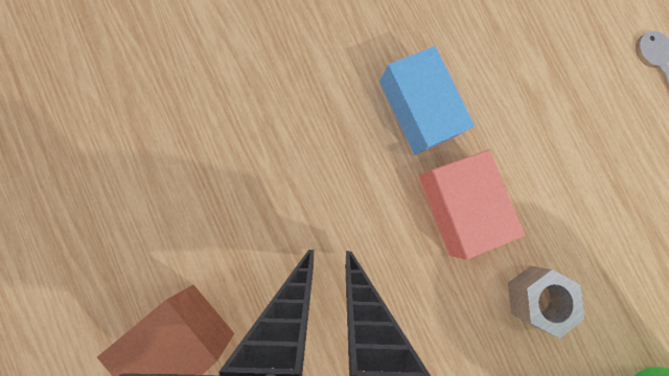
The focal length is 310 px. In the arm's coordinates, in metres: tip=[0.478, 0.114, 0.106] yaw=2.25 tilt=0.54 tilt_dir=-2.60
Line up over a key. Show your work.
Key: at (654, 52)
Spot straight below the gripper: (328, 256)
Offset right in the picture: about 0.219 m
Offset up in the picture: about 0.143 m
Picture right, in the arm's axes = (cos(yaw), sin(yaw)) = (cos(2.25), sin(2.25)) = (-0.628, 0.778)
Picture up, in the arm's axes = (-sin(yaw), cos(yaw)) = (-0.778, -0.628)
Move = offset right * picture right + offset up * picture up = 0.219 * (-0.628, 0.778) + 0.143 * (-0.778, -0.628) = (-0.249, 0.081) m
Target = tip + move = (0.478, 0.114) + (-0.249, 0.081) = (0.229, 0.195) m
Length of the move = sqrt((-0.249)^2 + 0.081^2) = 0.262 m
Lined up to begin with (within 0.02 m)? 0.262 >= 0.02, so no
